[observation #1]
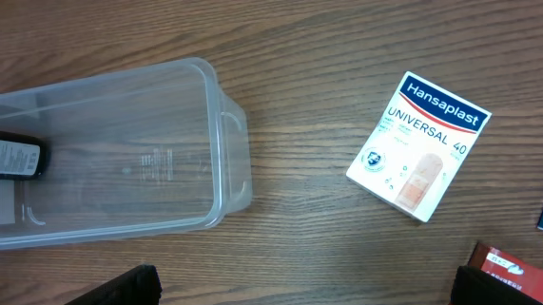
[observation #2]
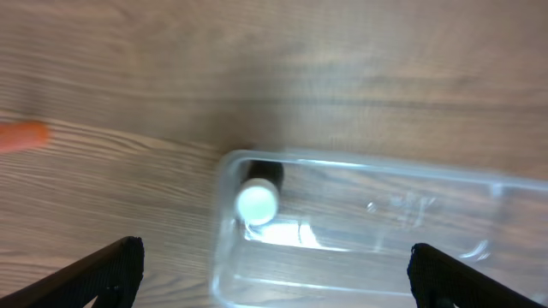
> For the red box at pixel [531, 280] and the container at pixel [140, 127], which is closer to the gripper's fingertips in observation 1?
the red box
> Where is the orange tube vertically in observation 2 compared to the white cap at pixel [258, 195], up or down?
up
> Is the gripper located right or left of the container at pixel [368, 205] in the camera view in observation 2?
left
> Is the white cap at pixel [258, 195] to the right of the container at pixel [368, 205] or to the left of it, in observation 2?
left
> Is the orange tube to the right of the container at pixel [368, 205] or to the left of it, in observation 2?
left
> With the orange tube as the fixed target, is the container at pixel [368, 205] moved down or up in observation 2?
up
